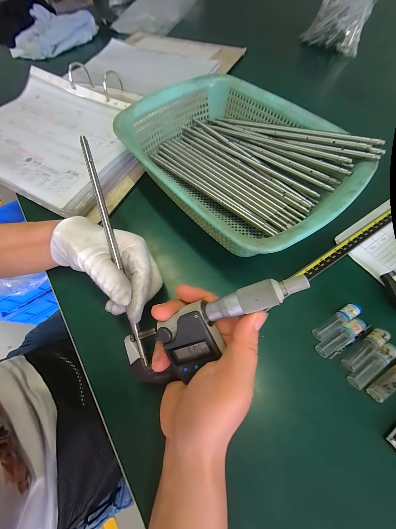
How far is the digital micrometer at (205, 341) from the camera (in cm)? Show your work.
Edges: (133, 372), (308, 279)
Actual size ≈ 15.1 cm
Size in the image = √((308 - 133)² + (372 - 279)²) = 198 px
Focal length ≈ 190 px
Distance = focal length × actual size / size in the image = 190 × 15.1 / 198 = 14.5 cm
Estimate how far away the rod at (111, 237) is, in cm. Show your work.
Edges: (83, 135), (144, 367)
Actual size ≈ 23.9 cm
Size in the image = √((144 - 83)² + (367 - 135)²) = 240 px
Distance = focal length × actual size / size in the image = 190 × 23.9 / 240 = 18.9 cm
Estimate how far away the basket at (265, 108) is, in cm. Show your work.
Edges: (173, 85), (323, 227)
Actual size ≈ 29.0 cm
Size in the image = √((323 - 173)² + (227 - 85)²) = 207 px
Distance = focal length × actual size / size in the image = 190 × 29.0 / 207 = 26.6 cm
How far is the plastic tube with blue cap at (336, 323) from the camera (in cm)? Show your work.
Edges: (314, 336), (358, 305)
Actual size ≈ 5.9 cm
Size in the image = √((358 - 314)² + (336 - 305)²) = 54 px
Distance = focal length × actual size / size in the image = 190 × 5.9 / 54 = 20.8 cm
